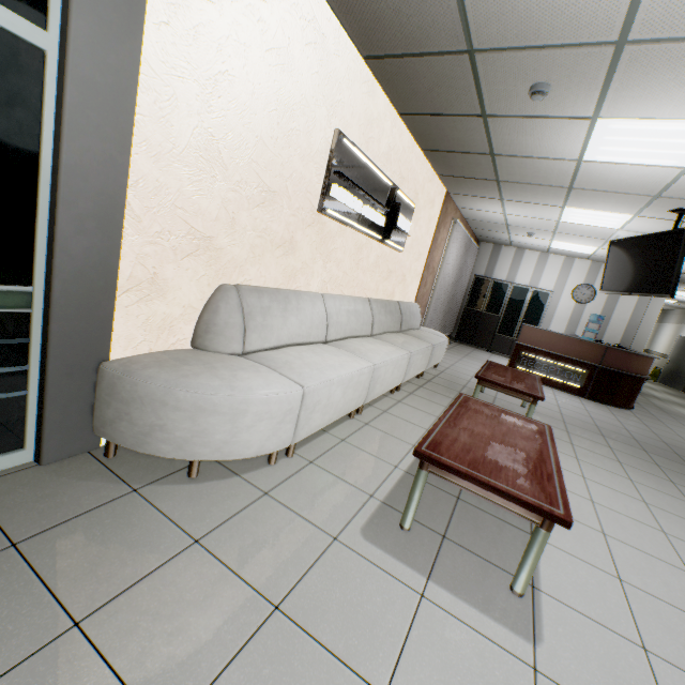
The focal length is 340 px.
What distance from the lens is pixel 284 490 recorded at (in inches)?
84.6

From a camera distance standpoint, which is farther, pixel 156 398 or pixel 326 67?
pixel 326 67

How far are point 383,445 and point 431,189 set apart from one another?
15.3ft

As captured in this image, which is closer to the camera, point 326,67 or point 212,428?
point 212,428

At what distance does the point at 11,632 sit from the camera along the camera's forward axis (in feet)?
3.74

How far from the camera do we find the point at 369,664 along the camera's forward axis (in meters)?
1.31

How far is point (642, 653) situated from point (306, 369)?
2337 mm

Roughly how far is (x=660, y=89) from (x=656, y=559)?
347 cm

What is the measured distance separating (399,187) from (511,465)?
3.94 m

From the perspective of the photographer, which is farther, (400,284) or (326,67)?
(400,284)

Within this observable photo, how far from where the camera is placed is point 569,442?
4340 mm

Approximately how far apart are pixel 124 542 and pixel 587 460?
444 cm

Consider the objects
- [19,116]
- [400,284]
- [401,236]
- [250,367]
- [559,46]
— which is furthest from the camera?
[400,284]

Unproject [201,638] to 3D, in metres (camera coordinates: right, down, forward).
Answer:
(-0.52, 1.09, 1.26)

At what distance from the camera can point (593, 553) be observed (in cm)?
229

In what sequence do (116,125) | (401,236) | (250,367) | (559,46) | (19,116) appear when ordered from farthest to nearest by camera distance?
1. (401,236)
2. (559,46)
3. (250,367)
4. (116,125)
5. (19,116)

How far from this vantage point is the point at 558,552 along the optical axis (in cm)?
221

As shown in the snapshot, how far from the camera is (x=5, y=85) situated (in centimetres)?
140

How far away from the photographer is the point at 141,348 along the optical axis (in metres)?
2.18

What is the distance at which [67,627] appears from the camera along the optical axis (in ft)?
3.90

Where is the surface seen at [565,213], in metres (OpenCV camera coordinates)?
(3.99, -2.31, 6.12)

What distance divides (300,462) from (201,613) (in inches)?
46.7

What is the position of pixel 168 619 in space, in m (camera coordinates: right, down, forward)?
(-0.66, 1.04, 1.29)
